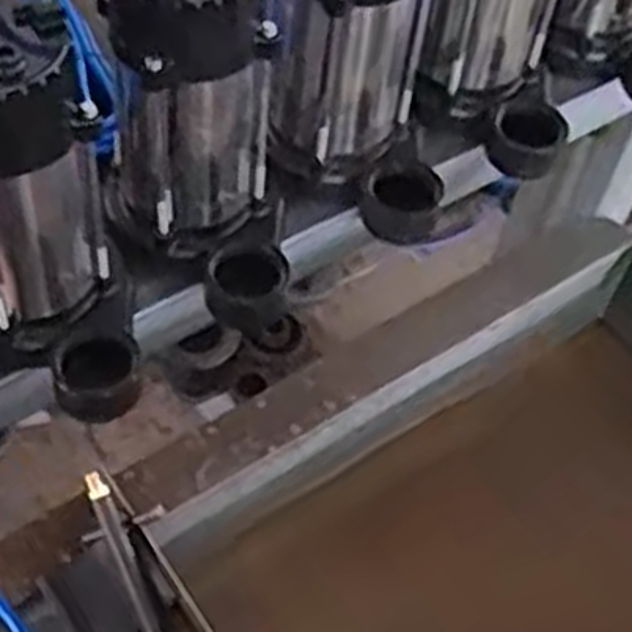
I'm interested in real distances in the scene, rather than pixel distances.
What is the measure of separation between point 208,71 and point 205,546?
319mm

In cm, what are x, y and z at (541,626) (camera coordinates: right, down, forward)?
(15.9, 22.1, 84.5)

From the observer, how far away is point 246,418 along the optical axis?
2.388ft

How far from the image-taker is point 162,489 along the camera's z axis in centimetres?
69.2

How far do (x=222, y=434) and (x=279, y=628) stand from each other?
19.4 centimetres

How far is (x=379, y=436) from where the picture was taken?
0.821 meters

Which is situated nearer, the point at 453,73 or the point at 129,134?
the point at 129,134

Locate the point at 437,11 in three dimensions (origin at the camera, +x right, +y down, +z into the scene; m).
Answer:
(0.091, -0.228, 0.845)

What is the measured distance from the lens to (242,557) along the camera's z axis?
0.838 meters

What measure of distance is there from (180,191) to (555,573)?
392mm

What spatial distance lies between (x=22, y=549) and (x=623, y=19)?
2.043ft

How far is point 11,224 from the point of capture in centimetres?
65.0

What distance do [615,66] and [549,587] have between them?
16.47 inches

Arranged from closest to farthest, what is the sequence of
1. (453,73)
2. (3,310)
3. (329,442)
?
1. (3,310)
2. (329,442)
3. (453,73)

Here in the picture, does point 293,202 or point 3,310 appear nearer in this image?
point 3,310

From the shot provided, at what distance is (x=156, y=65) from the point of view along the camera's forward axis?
624mm

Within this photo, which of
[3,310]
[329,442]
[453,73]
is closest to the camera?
[3,310]

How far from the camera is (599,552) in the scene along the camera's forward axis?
0.855 m

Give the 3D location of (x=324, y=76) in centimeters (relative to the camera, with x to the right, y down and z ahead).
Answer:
(0.6, -16.8, 78.1)

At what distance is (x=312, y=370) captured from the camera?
2.460 ft

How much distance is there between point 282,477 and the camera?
0.746 metres

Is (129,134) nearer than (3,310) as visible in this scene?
No

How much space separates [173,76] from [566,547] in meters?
0.463
